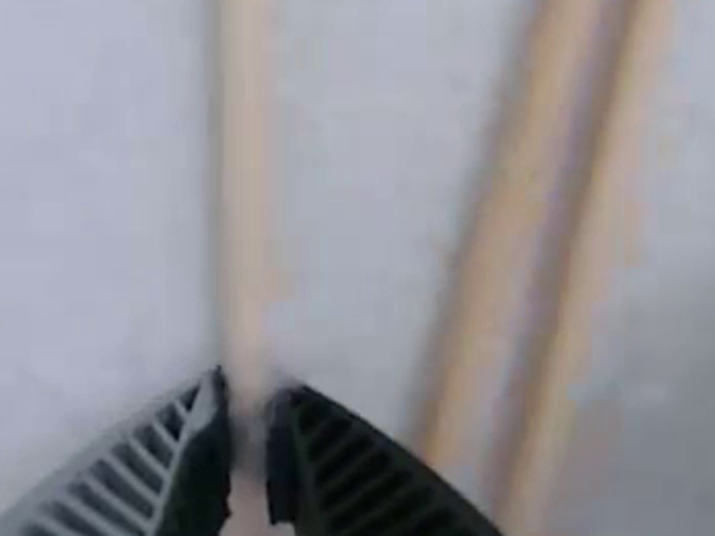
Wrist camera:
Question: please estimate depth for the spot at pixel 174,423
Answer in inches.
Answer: Approximately 4.6in.

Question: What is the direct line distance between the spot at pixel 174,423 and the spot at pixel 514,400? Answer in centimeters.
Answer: Approximately 4.7cm.

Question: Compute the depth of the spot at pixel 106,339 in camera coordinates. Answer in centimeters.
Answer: Approximately 12.6cm.

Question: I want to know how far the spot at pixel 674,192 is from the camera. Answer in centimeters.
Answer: Approximately 12.3cm.

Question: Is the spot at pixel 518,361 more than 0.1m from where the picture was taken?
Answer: Yes.

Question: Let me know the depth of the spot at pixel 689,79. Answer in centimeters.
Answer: Approximately 11.9cm.

